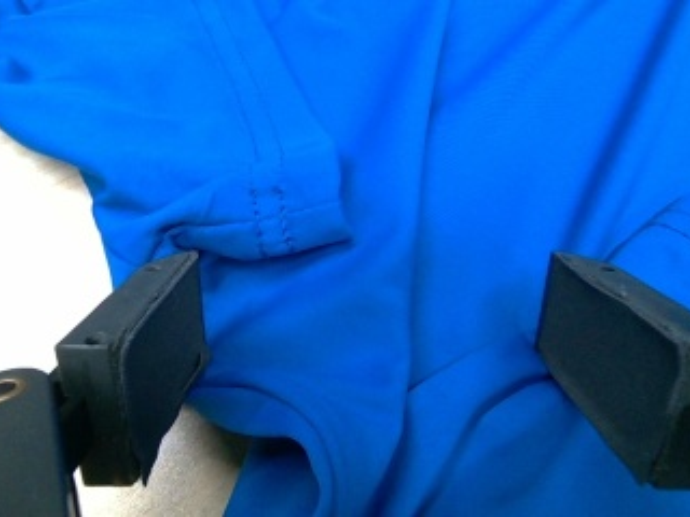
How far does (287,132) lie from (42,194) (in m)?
0.08

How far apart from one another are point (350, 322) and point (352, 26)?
4.35 inches

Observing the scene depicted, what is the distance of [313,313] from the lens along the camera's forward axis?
0.384ft

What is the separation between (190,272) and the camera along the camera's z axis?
8.9 cm

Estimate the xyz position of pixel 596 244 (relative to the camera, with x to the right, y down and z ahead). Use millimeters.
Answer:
(82, -5, 155)

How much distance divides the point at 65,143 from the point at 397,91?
0.337 feet

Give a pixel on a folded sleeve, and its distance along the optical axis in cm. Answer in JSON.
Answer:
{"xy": [290, 205], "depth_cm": 11.5}

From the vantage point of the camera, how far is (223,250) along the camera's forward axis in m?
0.12

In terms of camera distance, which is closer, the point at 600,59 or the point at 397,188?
the point at 397,188

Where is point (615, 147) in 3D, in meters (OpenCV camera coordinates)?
(0.096, -0.039, 0.168)

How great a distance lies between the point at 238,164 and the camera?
118 millimetres

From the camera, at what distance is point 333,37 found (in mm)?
166

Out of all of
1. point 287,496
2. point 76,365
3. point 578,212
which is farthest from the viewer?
point 578,212

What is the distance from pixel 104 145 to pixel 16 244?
0.141 ft

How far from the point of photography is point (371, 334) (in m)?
0.12

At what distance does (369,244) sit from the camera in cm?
13.1

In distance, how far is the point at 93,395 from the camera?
0.06 meters

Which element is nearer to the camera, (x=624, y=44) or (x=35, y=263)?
(x=35, y=263)
